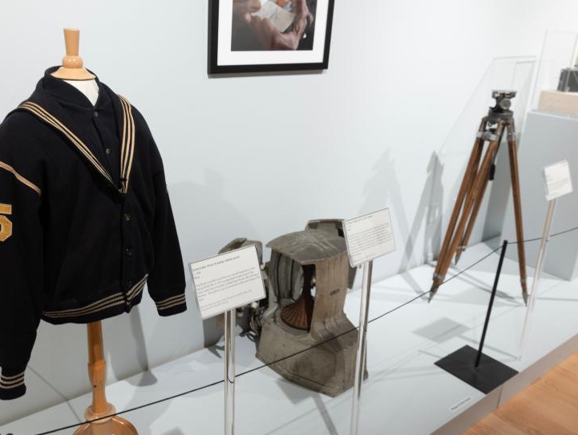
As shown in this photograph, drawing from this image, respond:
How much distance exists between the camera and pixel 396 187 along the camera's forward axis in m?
3.29

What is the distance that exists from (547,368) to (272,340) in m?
1.42

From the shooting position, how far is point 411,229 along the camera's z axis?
3.51 meters

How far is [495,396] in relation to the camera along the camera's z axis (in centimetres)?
258

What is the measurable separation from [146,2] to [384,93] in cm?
137

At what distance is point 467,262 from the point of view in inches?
149

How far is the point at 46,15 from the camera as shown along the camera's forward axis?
181 centimetres

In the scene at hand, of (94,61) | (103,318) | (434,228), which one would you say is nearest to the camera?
(103,318)

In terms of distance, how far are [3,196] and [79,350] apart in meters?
1.03

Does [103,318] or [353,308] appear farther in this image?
[353,308]

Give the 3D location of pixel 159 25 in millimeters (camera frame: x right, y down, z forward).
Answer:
(-449, -664, 2061)

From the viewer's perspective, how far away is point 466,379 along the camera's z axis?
260cm

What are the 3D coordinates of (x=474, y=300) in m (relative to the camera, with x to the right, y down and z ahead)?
(1.02, 0.46, 3.30)

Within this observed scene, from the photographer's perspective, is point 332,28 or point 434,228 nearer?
point 332,28

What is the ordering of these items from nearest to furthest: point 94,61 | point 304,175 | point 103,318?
point 103,318, point 94,61, point 304,175

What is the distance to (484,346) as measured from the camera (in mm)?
2874

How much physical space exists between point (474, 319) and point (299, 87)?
152 cm

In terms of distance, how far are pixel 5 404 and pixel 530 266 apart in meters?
3.09

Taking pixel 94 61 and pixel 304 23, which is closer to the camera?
pixel 94 61

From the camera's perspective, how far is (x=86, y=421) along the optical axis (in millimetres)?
1653

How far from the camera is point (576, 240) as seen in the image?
3.51 metres

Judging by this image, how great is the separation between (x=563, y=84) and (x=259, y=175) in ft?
6.90

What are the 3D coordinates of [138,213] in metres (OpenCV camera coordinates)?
(-0.42, -0.01, 1.67)
